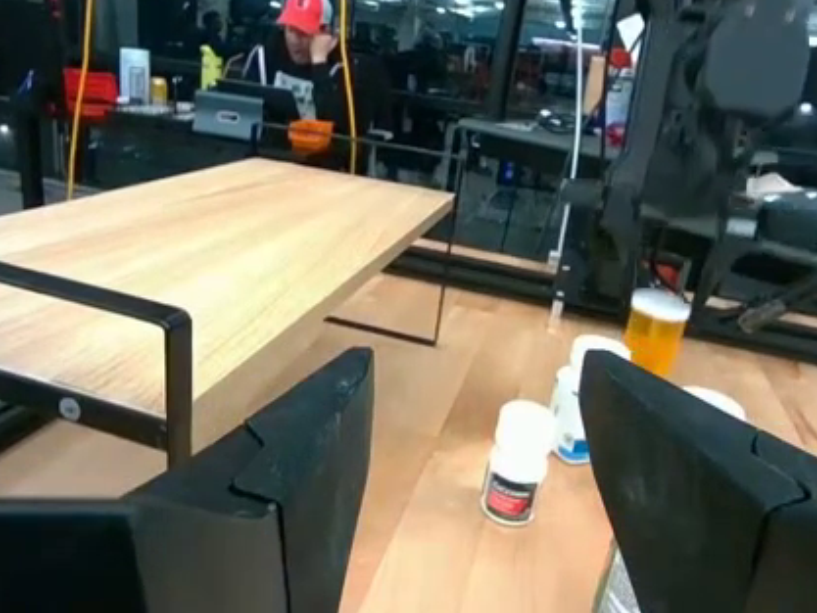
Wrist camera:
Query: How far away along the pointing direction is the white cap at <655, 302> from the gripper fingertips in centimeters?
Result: Around 36.8 centimeters
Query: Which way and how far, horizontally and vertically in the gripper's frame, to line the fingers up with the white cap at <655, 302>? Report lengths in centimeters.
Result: Right: 17.3 centimeters / down: 13.9 centimeters
